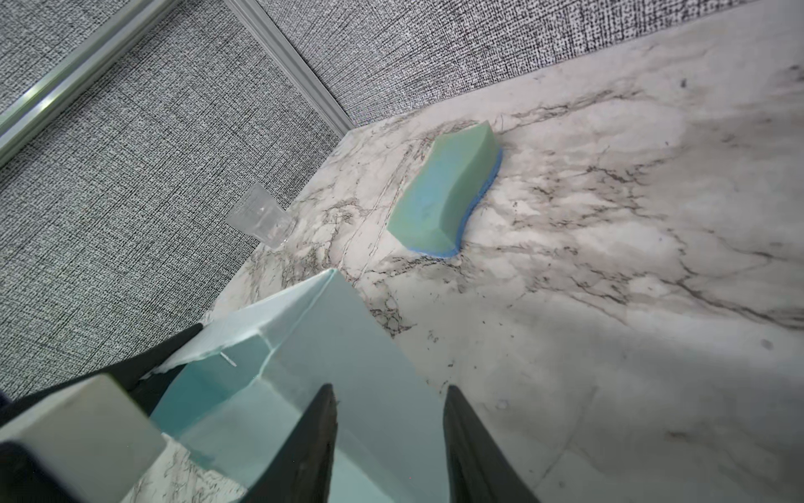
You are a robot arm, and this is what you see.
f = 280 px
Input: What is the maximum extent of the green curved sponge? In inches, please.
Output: 4.5 in.
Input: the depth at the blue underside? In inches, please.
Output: 9.3 in.
